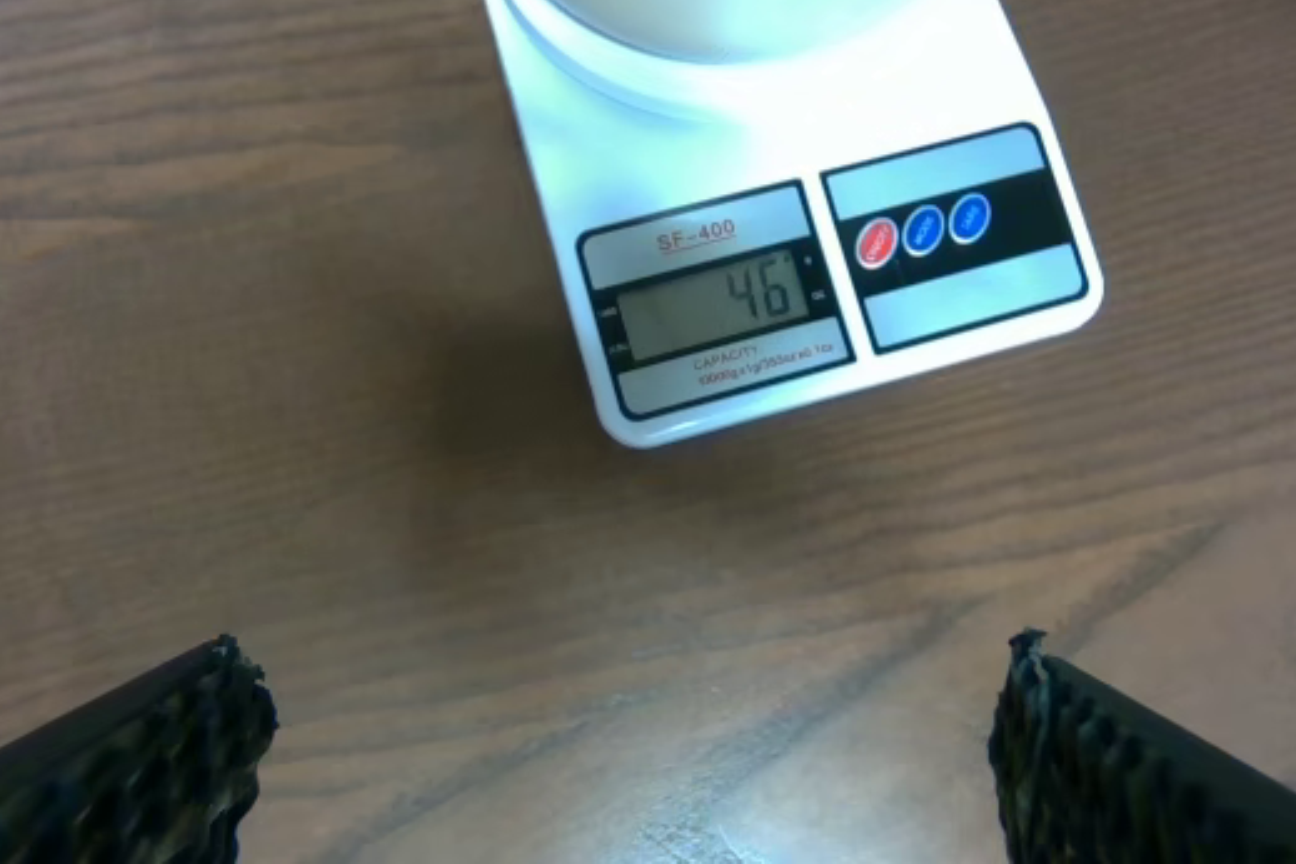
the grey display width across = 0.7 in
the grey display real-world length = 2.0 in
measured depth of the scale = 9.1 in
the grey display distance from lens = 8.9 in
